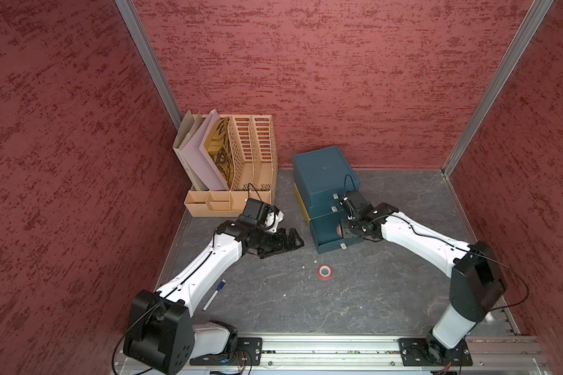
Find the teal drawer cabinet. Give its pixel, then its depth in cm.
(322, 177), 90.4 cm
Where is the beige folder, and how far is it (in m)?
(196, 185), 1.010 m
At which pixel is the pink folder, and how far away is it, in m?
(206, 178), 1.007 m
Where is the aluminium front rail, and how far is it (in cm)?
(282, 352), 76.5 cm
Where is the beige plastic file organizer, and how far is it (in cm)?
(249, 173), 119.3 cm
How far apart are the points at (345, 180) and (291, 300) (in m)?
0.449
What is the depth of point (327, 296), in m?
0.862
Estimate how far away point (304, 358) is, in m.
0.749
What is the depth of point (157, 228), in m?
0.928
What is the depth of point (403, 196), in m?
1.146
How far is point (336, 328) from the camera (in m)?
0.801
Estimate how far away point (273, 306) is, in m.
0.843
